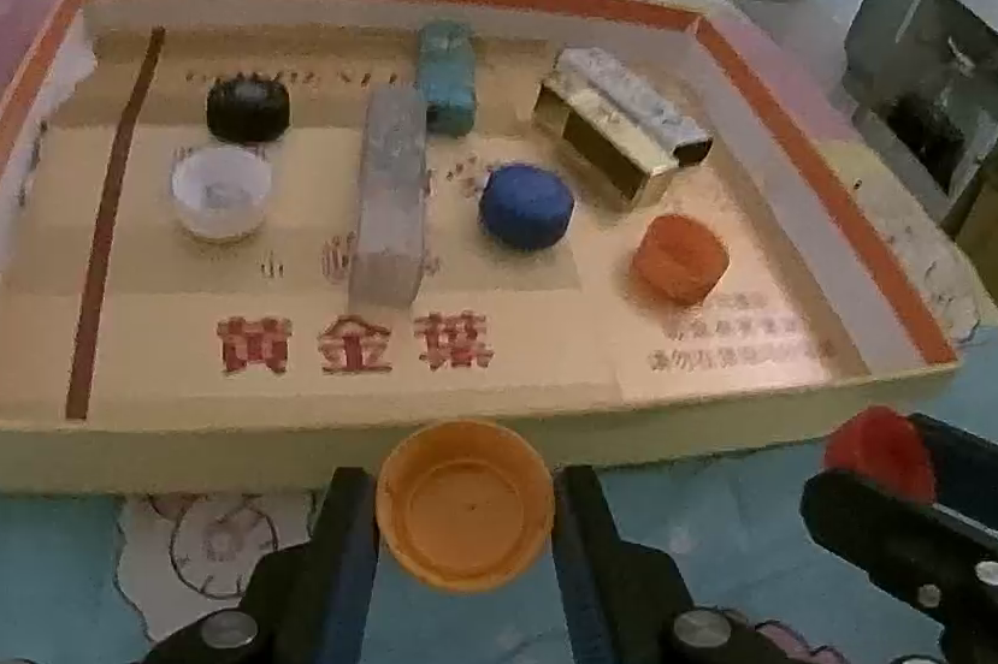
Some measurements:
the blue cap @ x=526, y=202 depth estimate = 23.3 cm.
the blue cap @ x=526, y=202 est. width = 2.9 cm.
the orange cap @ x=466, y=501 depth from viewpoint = 12.4 cm.
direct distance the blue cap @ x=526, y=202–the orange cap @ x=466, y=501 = 12.8 cm.
